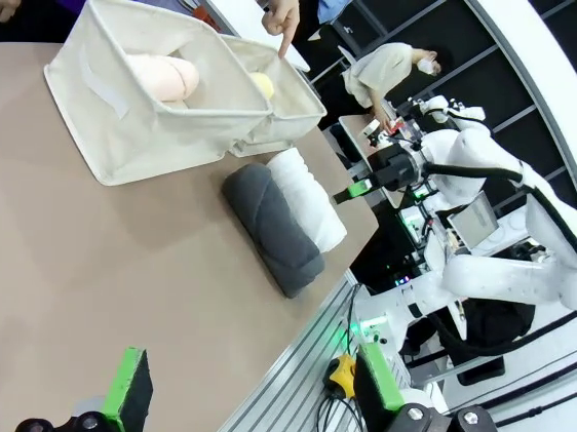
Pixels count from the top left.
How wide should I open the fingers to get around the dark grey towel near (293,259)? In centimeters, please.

Looks like 7.2 centimeters.

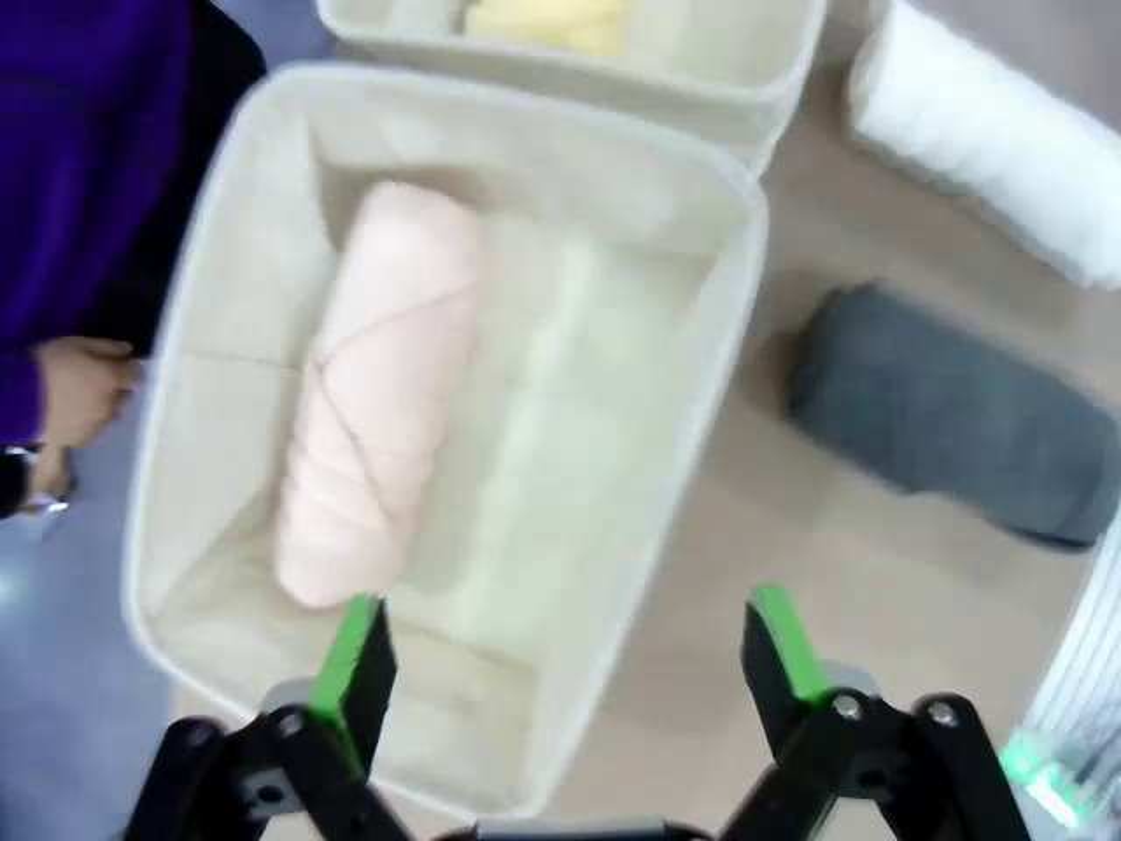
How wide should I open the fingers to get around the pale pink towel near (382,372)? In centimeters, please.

Looks like 8.0 centimeters.

